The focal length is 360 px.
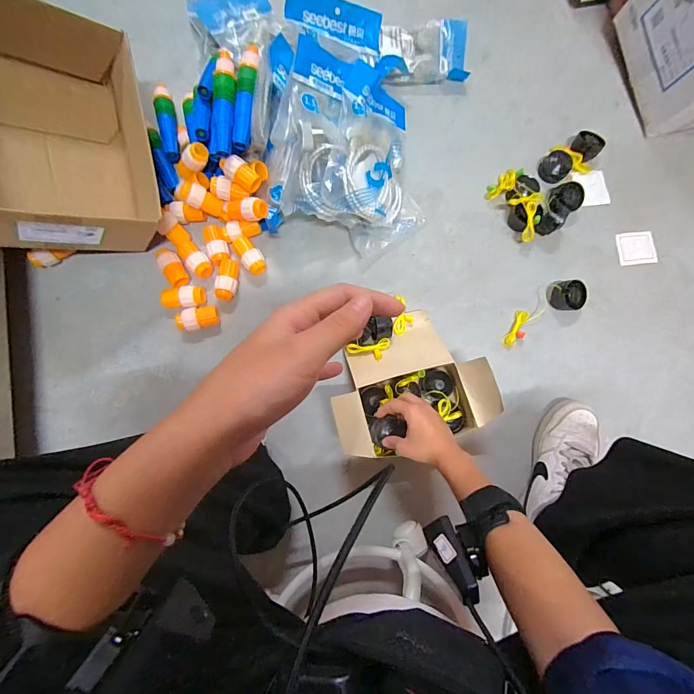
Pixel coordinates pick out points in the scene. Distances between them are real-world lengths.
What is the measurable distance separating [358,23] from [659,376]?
752 millimetres

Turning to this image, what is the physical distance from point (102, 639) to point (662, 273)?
867 millimetres

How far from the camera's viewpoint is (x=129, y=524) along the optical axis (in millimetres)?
147

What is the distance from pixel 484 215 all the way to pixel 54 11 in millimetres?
711

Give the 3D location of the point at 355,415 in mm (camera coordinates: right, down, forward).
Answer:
(12, 98, 522)

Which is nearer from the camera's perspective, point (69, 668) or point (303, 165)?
point (69, 668)

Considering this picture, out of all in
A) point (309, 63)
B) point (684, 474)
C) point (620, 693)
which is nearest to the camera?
point (620, 693)

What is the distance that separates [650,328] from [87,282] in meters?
0.974

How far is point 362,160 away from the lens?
56.7 centimetres

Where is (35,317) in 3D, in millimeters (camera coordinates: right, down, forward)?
(-510, -48, 591)

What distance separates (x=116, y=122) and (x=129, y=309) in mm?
311

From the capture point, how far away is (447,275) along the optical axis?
2.099 ft

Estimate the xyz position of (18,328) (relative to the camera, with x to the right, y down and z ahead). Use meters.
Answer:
(-0.505, -0.029, 0.555)

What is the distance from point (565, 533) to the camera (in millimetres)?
423

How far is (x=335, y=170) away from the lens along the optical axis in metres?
0.547

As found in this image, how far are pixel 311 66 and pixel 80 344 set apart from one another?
559 mm

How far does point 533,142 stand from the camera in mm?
672

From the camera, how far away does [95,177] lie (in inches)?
22.89

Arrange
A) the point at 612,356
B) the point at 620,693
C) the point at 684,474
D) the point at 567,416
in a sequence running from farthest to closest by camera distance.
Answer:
1. the point at 612,356
2. the point at 567,416
3. the point at 684,474
4. the point at 620,693

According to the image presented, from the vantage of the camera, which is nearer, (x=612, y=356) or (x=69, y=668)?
(x=69, y=668)

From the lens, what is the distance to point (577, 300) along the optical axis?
1.975 feet

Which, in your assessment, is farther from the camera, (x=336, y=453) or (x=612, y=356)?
(x=612, y=356)

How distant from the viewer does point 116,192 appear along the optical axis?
595 millimetres
